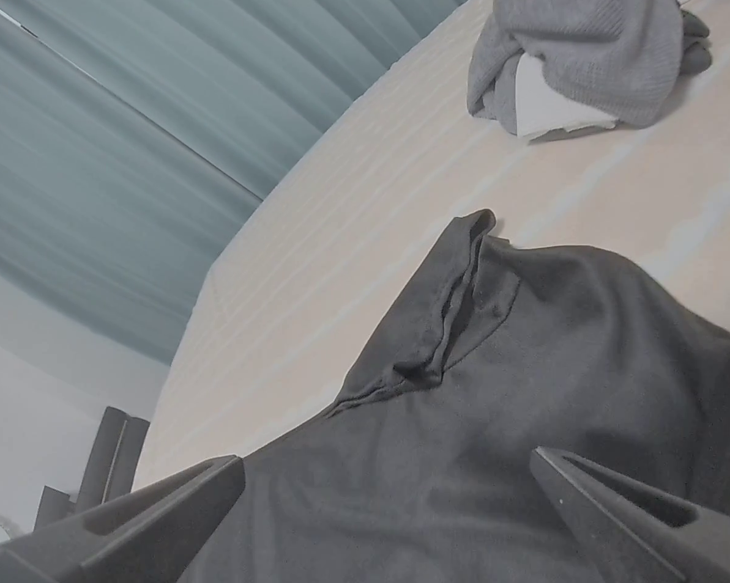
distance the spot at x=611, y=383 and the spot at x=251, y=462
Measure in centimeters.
30.1 cm
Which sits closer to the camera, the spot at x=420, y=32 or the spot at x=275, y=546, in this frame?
the spot at x=275, y=546
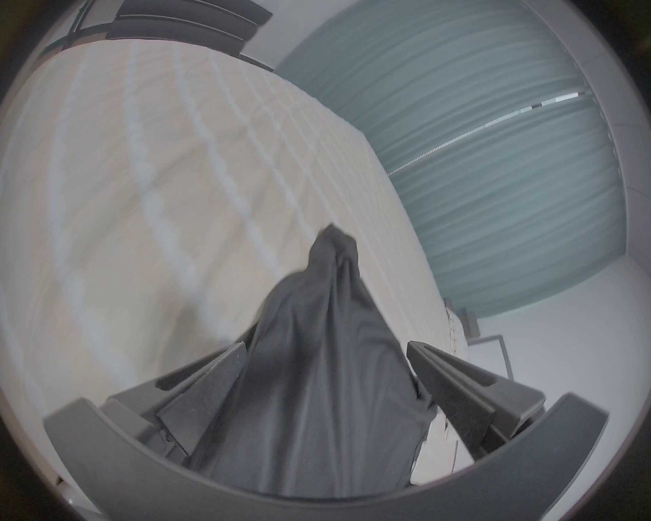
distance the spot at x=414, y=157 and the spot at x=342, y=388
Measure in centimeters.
149.8 cm
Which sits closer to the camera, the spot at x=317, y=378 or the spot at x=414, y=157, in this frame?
the spot at x=317, y=378
